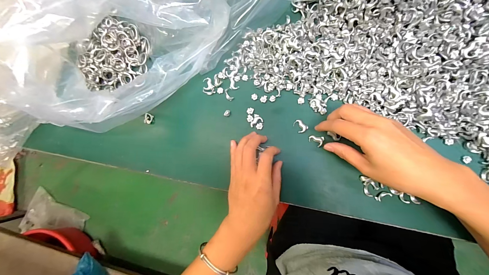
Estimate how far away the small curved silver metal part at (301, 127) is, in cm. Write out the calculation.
Opposite edges: (294, 121), (305, 131)
True size ≈ 2.1 cm
Size in pixels = sqrt((305 - 294)^2 + (131 - 121)^2) = 15 px
Focal length ≈ 210 px
Depth = focal length * true size / size in pixels = 210 * 2.1 / 15 = 29.4 cm
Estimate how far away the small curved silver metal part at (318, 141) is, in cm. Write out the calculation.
Opposite edges: (308, 140), (324, 140)
True size ≈ 2.3 cm
Size in pixels = 324 - 308 = 16 px
Depth = focal length * true size / size in pixels = 210 * 2.3 / 16 = 30.2 cm
